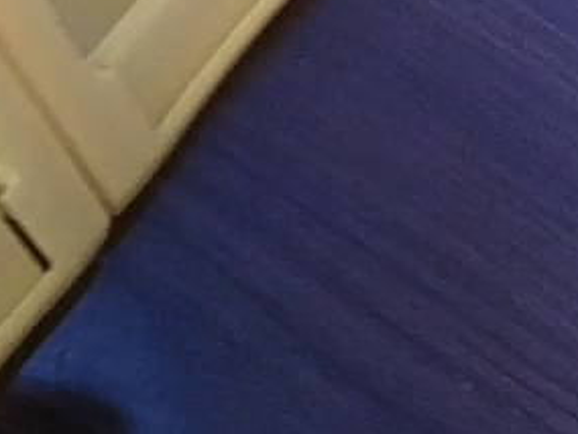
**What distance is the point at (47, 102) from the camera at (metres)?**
0.107 metres

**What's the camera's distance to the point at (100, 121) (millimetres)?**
118 millimetres

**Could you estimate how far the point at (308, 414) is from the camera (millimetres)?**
162 millimetres

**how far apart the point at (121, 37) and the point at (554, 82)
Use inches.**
6.7 inches

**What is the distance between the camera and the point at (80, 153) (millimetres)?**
117 millimetres

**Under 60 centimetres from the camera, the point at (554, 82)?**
yes

